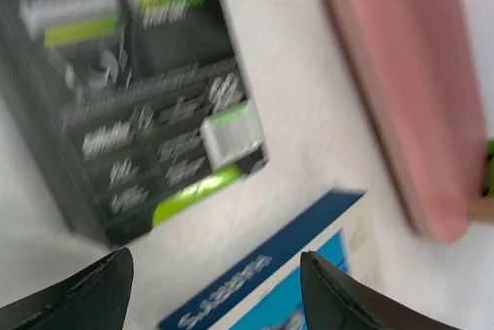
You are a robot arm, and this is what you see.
Operator: The black-and-lime pack on the left side of the tool? Reply YES or NO.
Robot: YES
Operator: Could you estimate how far the black-and-lime pack is from the camera (centimetres)? Roughly is fine.
Robot: 15 cm
